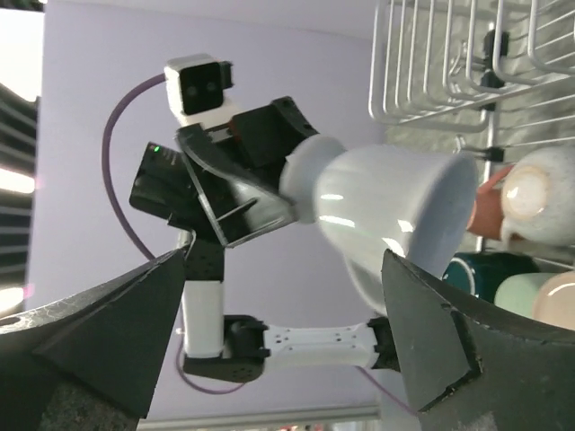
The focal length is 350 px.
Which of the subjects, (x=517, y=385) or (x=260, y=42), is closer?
(x=517, y=385)

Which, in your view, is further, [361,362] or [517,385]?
[361,362]

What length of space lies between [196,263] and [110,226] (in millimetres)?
541

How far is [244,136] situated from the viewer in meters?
0.302

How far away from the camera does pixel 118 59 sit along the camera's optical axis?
0.860 m

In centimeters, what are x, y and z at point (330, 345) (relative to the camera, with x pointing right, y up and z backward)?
(5.9, -22.0, -59.1)

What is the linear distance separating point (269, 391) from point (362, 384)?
249 millimetres

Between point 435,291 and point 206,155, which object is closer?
point 435,291

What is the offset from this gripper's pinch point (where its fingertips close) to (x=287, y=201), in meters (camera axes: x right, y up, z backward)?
(0.001, 0.026, -0.070)

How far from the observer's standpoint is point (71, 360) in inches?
2.91

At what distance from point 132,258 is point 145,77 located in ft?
1.464

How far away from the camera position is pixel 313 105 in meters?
0.957

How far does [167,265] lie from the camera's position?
129 mm

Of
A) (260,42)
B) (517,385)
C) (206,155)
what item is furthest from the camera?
(260,42)

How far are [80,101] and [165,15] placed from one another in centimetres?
30.2

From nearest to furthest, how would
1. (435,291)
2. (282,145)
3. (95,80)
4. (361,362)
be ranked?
(435,291)
(282,145)
(361,362)
(95,80)

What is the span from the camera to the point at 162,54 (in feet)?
2.896

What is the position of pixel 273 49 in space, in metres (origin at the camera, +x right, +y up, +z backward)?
(-0.057, 0.440, -0.945)

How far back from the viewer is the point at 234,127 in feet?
0.995

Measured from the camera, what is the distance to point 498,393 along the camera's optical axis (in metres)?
0.064

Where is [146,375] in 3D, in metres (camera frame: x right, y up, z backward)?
(-0.047, -0.051, -0.111)

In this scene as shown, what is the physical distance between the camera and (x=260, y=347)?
56.3cm

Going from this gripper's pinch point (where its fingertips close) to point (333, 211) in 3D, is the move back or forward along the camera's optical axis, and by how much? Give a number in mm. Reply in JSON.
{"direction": "forward", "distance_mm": 46}

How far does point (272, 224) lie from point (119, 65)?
83.5 centimetres

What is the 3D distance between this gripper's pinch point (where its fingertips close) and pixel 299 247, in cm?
78.0

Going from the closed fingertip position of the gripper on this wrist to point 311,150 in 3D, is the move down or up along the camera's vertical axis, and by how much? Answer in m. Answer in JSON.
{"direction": "up", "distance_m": 0.058}

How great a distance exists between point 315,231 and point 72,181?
23.69 inches
